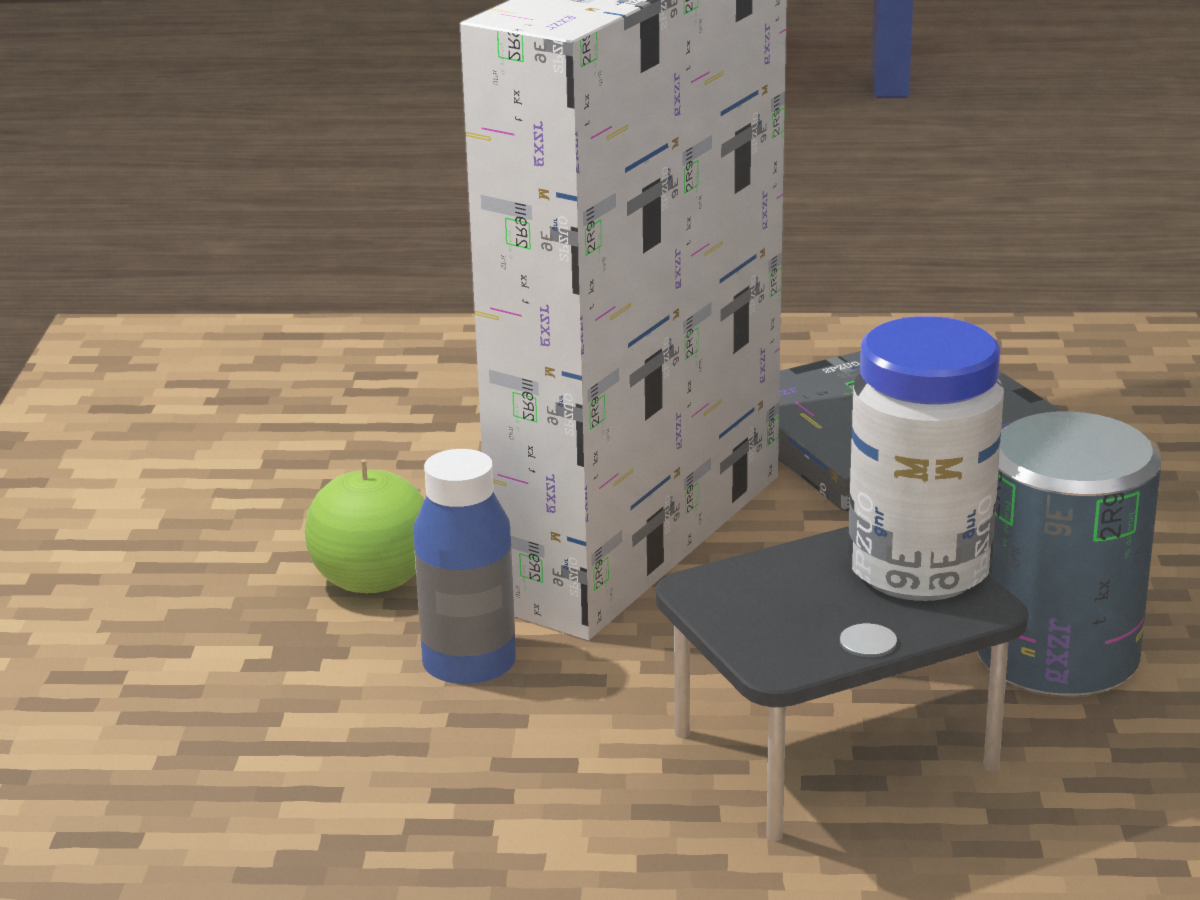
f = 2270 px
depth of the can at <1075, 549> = 38.4 inches
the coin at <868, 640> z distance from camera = 36.0 inches
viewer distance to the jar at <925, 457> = 35.7 inches
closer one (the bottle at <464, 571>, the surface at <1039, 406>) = the bottle at <464, 571>
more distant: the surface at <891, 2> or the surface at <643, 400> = the surface at <891, 2>
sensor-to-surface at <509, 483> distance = 41.3 inches
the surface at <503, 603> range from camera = 40.3 inches
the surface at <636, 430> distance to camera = 41.5 inches
